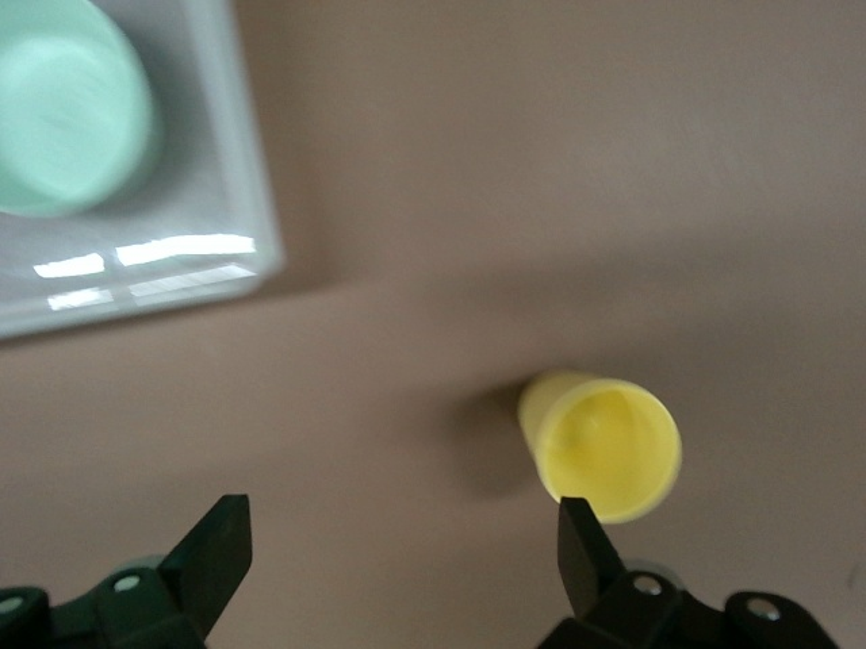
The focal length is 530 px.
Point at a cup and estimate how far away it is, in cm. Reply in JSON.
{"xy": [602, 445], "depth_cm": 32.8}
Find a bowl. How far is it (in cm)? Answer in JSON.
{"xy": [61, 122], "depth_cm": 31.0}
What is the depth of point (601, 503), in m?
0.29
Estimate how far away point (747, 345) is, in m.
0.36
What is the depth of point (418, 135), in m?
0.33
